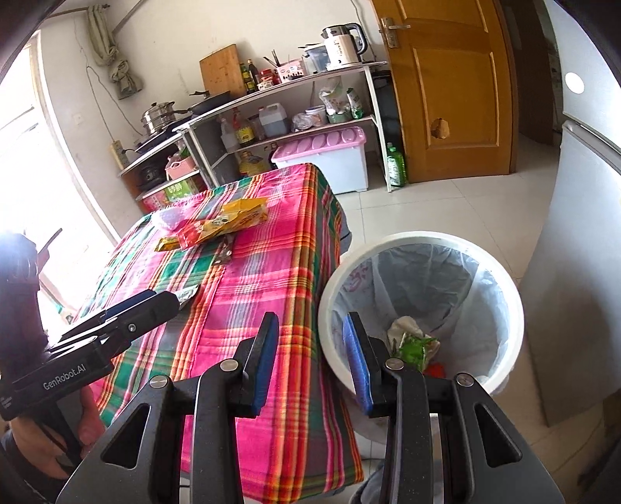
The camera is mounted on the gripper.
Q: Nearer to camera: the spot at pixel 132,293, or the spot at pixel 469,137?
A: The spot at pixel 132,293.
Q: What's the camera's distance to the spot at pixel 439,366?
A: ~31.7 centimeters.
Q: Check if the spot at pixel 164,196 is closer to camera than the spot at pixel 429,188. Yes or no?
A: No.
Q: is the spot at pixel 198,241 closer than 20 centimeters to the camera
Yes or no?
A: No.
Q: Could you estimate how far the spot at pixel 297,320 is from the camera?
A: ~22.1 centimeters.
